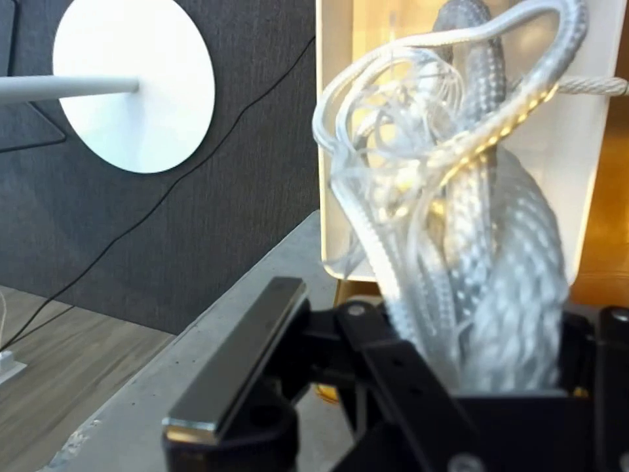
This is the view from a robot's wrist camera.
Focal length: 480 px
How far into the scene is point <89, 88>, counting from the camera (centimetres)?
I'd say 139.2 cm.

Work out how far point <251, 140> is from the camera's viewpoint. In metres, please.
About 1.491 m from the camera.

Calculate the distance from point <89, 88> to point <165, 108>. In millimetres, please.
The distance is about 217 mm.

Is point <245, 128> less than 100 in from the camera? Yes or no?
Yes.

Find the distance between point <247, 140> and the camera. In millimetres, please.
It's about 1494 mm away.

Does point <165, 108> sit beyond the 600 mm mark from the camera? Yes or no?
Yes.

